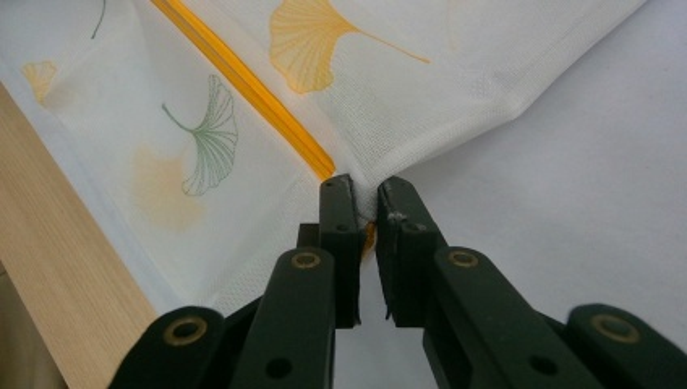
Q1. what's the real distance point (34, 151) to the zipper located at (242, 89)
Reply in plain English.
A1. The distance of point (34, 151) from the zipper located at (242, 89) is about 157 millimetres.

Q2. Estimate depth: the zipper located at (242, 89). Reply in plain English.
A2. In this image, the depth of the zipper located at (242, 89) is roughly 168 millimetres.

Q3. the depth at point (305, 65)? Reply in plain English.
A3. From the lens, point (305, 65) is about 160 millimetres away.

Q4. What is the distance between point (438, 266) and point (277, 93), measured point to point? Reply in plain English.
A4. As the crow flies, point (438, 266) to point (277, 93) is 119 millimetres.

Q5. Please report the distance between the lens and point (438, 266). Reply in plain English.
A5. The z-distance from the camera to point (438, 266) is 69 millimetres.

